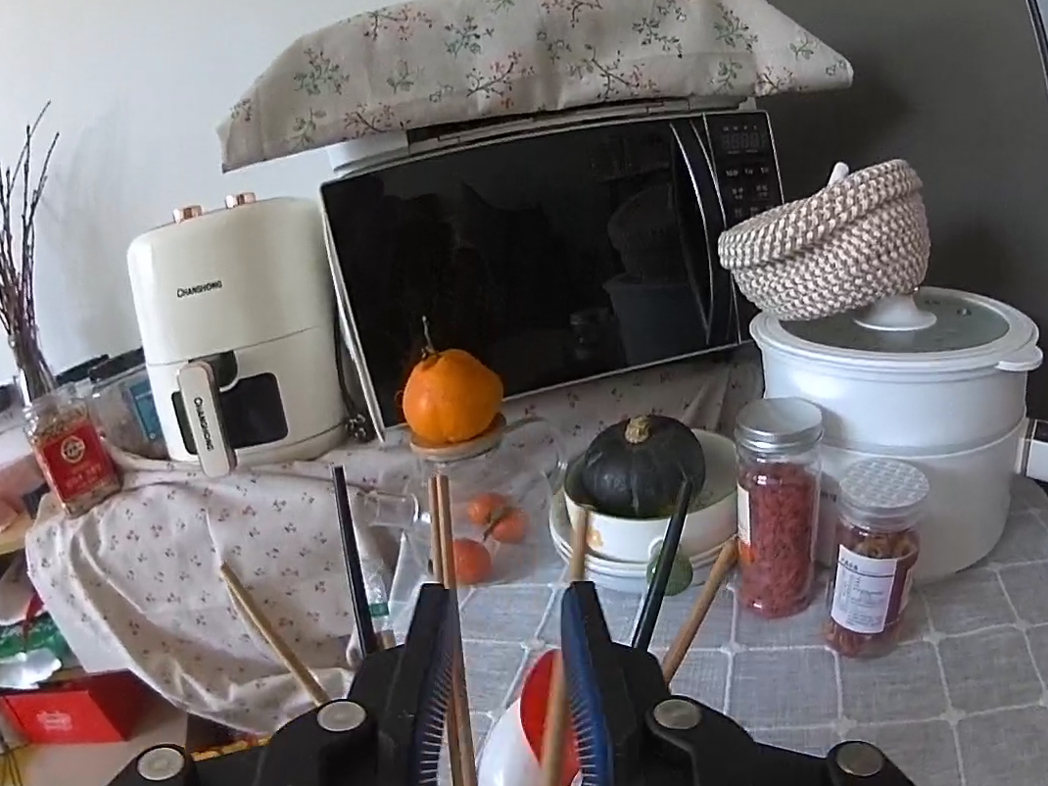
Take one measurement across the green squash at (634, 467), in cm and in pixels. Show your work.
True size ≈ 9.9 cm
Edges: (577, 474), (704, 460)
Size in pixels = √((704 − 577)² + (474 − 460)²) = 128 px
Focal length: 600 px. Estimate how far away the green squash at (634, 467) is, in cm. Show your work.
Distance = focal length × true size ÷ size in pixels = 600 × 9.9 ÷ 128 = 46.4 cm
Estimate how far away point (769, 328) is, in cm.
41.4
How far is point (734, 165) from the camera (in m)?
0.513
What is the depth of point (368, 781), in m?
0.069
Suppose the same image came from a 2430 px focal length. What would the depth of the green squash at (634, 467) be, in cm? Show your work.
Distance = focal length × true size ÷ size in pixels = 2430 × 9.9 ÷ 128 = 187.9 cm
